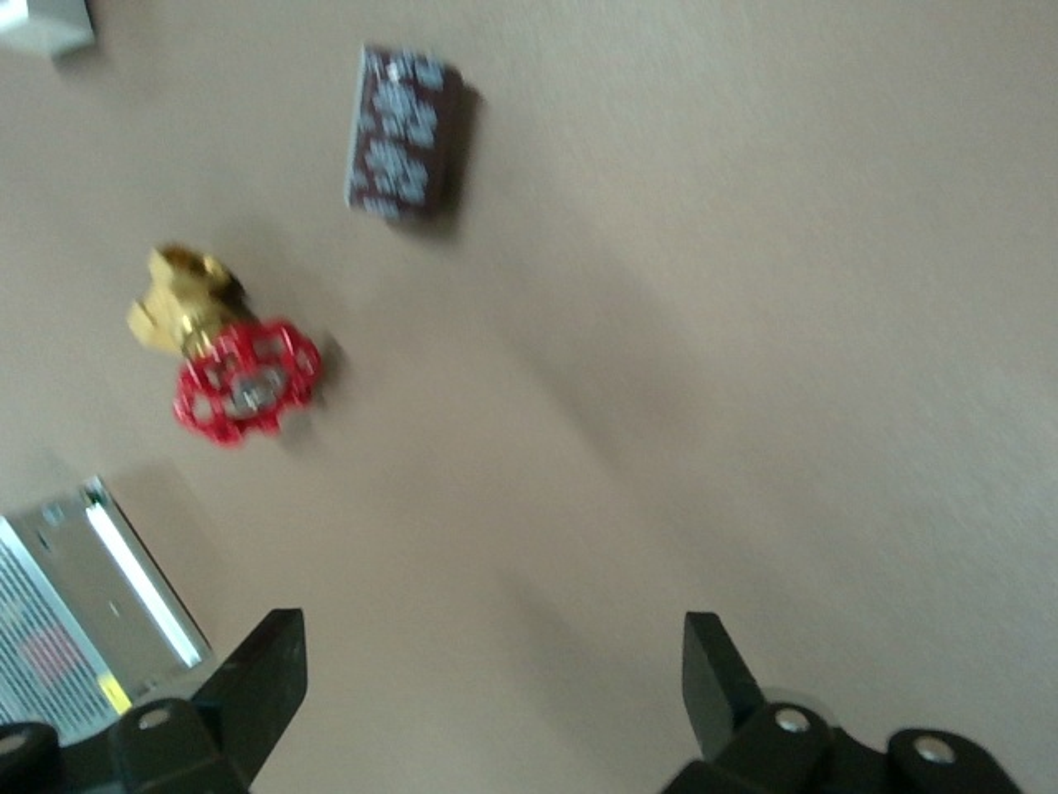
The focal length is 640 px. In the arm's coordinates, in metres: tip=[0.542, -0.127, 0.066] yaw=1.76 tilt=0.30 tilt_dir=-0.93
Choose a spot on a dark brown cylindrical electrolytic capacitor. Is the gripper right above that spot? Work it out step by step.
Dark brown cylindrical electrolytic capacitor: pixel (405, 108)
Spot straight below the gripper: (561, 531)
Gap right in the picture ≈ -0.037 m
Gap up in the picture ≈ 0.141 m
Picture right, in the arm's axes = (cos(yaw), sin(yaw)) = (cos(1.76), sin(1.76)) = (-0.188, 0.982)
Picture up, in the arm's axes = (-sin(yaw), cos(yaw)) = (-0.982, -0.188)
Move = gap right * picture right + gap up * picture up = -0.037 * (-0.188, 0.982) + 0.141 * (-0.982, -0.188) = (-0.132, -0.063) m
New position = tip + move = (0.542, -0.127) + (-0.132, -0.063) = (0.410, -0.190) m
Length of the move = sqrt((-0.132)^2 + (-0.063)^2) = 0.146 m
Lined up (within 0.02 m)? 0.146 >= 0.02, so no
